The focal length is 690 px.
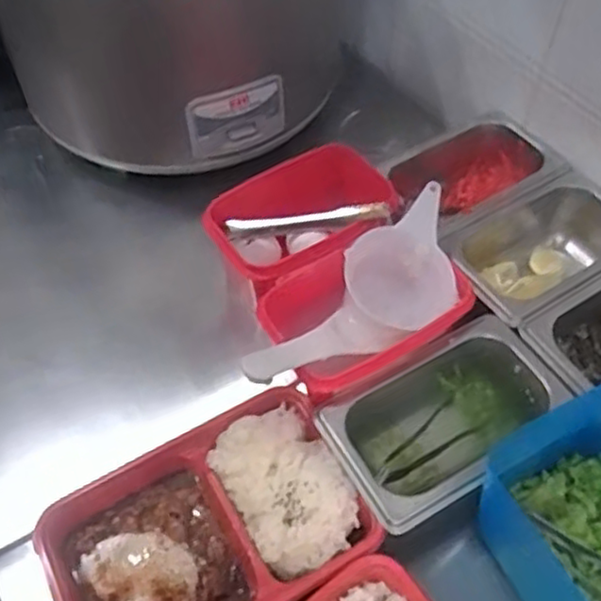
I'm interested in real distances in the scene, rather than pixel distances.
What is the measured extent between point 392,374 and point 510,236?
0.20m

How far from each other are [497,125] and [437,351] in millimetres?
272

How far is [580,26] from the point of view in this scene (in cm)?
60.2

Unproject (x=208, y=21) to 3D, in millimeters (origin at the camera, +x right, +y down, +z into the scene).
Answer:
(-106, -321, 780)

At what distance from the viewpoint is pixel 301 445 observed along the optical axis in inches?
20.41

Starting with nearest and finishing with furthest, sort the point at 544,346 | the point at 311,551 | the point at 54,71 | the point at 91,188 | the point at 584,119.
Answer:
the point at 311,551
the point at 544,346
the point at 584,119
the point at 91,188
the point at 54,71

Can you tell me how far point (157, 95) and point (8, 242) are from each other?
28.2cm

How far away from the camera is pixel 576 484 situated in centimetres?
52.0

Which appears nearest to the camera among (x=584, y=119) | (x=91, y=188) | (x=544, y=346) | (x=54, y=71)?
(x=544, y=346)

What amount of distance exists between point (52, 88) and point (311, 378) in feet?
1.79

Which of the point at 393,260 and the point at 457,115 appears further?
the point at 457,115

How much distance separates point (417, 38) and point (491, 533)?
0.54 meters

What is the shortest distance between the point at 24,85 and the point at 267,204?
39.9 cm

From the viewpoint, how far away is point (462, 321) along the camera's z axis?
1.843ft

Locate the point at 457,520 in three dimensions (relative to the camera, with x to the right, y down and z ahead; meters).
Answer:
(0.124, 0.174, 0.564)

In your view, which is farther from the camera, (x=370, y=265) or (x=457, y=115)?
(x=457, y=115)

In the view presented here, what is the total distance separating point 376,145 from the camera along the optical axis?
2.574ft

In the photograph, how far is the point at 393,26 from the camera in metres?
0.81

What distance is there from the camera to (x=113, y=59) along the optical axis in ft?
2.57

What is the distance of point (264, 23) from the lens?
81.9cm

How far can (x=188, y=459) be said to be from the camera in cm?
52.3

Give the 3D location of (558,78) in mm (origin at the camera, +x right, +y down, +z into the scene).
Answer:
(238, -205, 638)

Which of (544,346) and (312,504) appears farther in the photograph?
(544,346)
